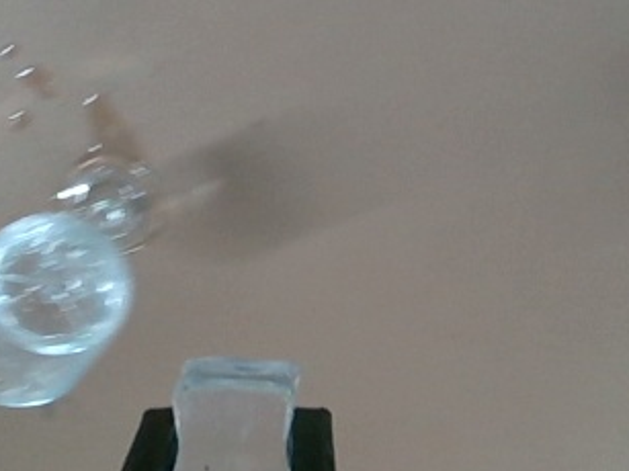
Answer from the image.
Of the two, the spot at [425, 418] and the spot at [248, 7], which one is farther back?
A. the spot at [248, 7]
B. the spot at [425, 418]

B.

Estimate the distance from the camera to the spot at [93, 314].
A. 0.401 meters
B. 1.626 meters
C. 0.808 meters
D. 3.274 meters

A.

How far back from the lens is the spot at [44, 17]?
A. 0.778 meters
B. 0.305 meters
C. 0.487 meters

C.

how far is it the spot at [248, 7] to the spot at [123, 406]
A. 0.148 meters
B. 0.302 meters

B.

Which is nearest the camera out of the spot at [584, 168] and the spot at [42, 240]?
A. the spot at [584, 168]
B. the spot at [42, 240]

B.

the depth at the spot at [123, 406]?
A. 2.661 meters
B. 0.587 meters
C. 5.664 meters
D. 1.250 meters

B.

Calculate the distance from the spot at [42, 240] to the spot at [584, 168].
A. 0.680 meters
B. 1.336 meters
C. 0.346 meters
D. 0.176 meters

C.

